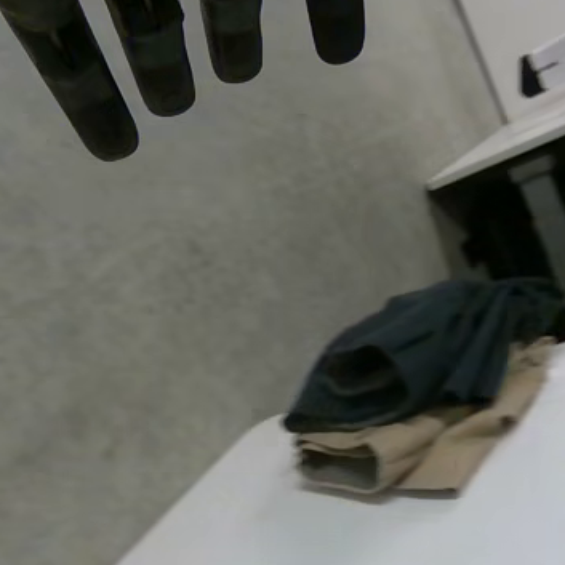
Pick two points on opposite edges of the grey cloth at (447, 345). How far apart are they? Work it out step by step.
Actual span ≈ 25.6 cm
Opposite edges: (310, 374), (550, 325)
Span in the image = sqrt((550 - 310)^2 + (374 - 325)^2) = 245 px
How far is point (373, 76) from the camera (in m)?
1.66
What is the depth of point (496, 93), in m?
2.48
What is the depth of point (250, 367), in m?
0.98
